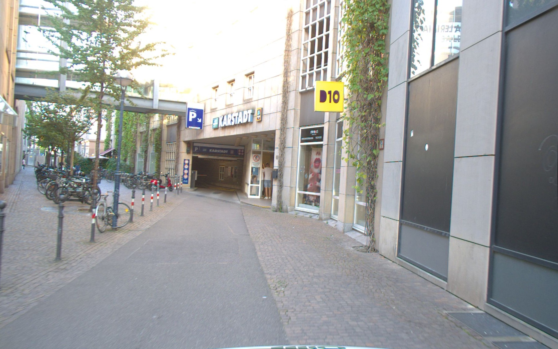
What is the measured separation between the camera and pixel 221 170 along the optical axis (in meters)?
39.8

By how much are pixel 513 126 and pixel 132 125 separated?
147 ft

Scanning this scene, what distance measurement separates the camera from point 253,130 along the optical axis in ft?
71.9

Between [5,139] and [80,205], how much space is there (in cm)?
612

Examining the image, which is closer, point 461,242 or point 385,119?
point 461,242

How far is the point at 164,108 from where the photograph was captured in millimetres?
28936

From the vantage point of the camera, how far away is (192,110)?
27901 millimetres

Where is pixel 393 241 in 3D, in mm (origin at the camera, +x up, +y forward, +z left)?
(-1224, 8582, -2008)

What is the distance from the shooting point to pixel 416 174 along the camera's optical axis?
7.91m

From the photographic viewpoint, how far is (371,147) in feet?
32.5

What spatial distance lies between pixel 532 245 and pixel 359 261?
386cm

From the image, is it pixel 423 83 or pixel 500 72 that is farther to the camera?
pixel 423 83

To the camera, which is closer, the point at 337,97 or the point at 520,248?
the point at 520,248

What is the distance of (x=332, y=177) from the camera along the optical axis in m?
15.9

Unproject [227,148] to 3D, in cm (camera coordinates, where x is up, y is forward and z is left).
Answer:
(155, 3288, 397)

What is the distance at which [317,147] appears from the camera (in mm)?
17951

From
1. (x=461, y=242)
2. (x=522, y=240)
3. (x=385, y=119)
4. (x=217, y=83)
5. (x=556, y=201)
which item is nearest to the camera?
(x=556, y=201)

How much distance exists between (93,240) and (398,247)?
20.5 feet

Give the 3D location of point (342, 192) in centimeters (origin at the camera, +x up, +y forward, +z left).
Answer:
(-58, 1332, -168)

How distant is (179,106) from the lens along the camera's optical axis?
29292 mm

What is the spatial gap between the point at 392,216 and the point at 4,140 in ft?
60.0

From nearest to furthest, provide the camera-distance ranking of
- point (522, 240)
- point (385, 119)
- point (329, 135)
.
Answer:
1. point (522, 240)
2. point (385, 119)
3. point (329, 135)

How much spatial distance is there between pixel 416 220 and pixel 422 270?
2.56 feet
